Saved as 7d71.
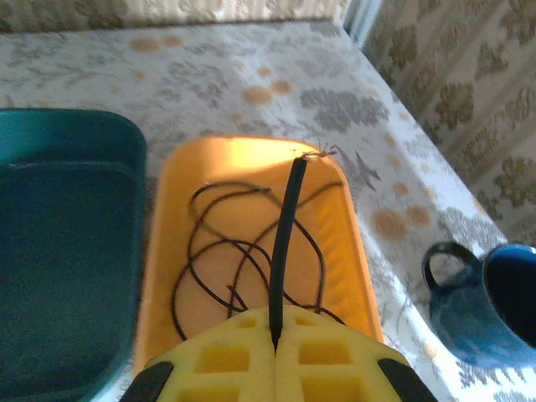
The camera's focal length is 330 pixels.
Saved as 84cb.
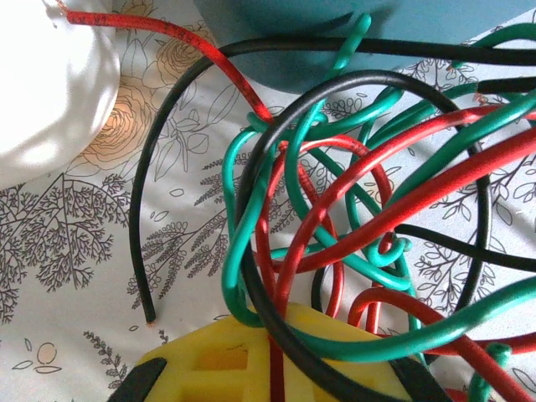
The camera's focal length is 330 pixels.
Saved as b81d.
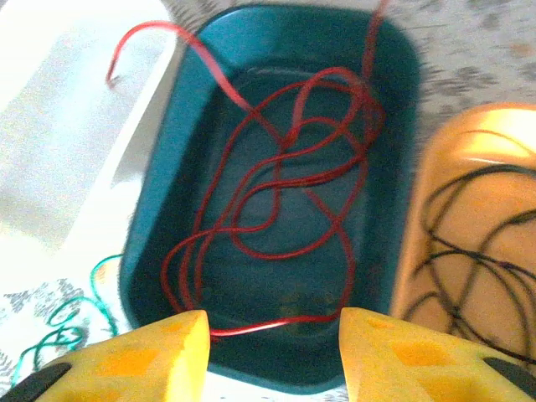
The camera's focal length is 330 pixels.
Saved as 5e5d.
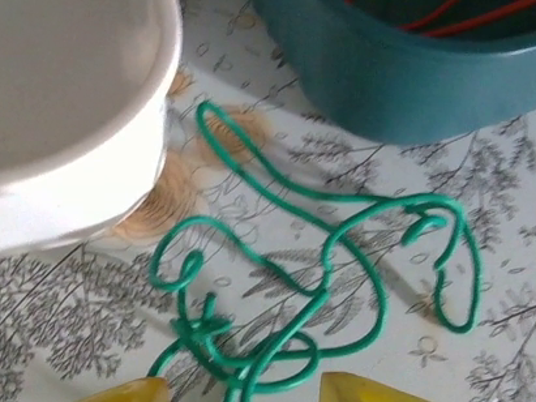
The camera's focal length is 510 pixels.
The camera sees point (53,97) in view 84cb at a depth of 4 in.
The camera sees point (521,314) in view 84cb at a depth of 4 in.
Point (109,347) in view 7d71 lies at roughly 10 in from the camera.
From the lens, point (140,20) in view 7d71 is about 19 in away.
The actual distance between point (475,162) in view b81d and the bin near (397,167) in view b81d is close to 3 in.
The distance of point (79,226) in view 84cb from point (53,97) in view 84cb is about 2 in.
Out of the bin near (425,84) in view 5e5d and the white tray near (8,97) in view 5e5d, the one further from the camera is the white tray.
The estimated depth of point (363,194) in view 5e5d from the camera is 8 in.
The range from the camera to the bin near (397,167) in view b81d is 8 in.
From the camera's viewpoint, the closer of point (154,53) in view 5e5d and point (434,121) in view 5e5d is point (154,53) in view 5e5d.
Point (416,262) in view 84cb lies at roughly 4 in from the camera.
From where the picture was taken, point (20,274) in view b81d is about 9 in away.
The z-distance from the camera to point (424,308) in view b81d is 9 in.
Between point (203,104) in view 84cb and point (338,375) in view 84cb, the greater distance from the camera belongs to point (203,104) in view 84cb.
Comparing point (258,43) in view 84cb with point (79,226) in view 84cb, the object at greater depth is point (79,226) in view 84cb.
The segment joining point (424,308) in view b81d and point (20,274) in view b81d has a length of 11 in.
